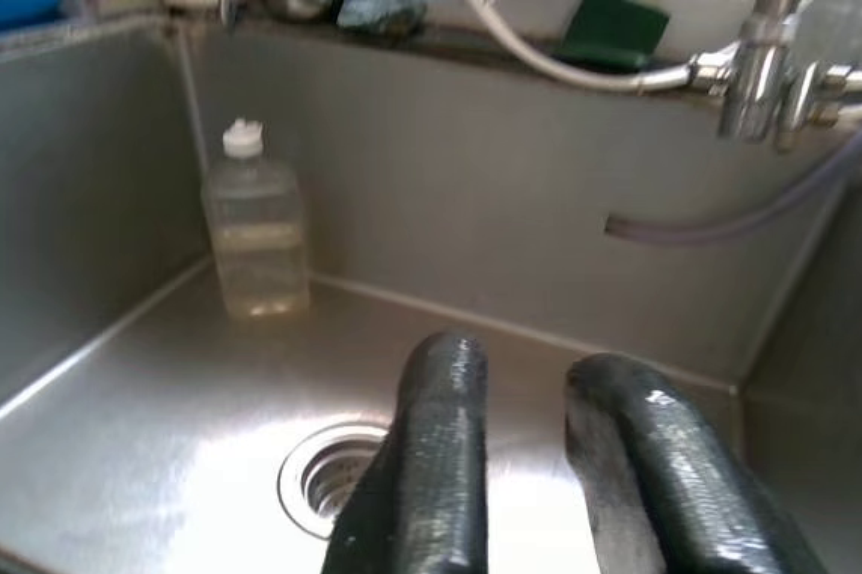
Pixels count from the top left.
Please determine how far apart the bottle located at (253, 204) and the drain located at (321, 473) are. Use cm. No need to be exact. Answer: 22
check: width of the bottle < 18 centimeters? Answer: Yep
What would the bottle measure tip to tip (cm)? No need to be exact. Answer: 16
